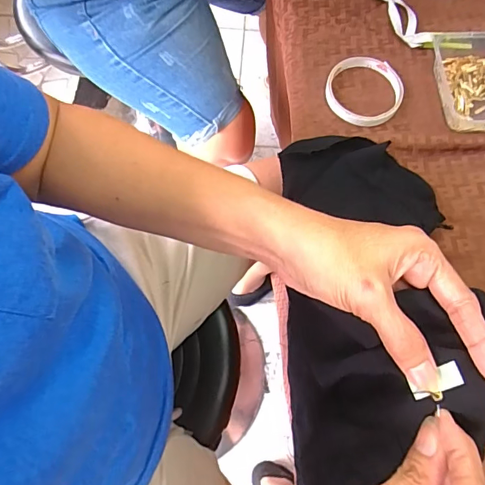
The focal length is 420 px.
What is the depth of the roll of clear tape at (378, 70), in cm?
47.0
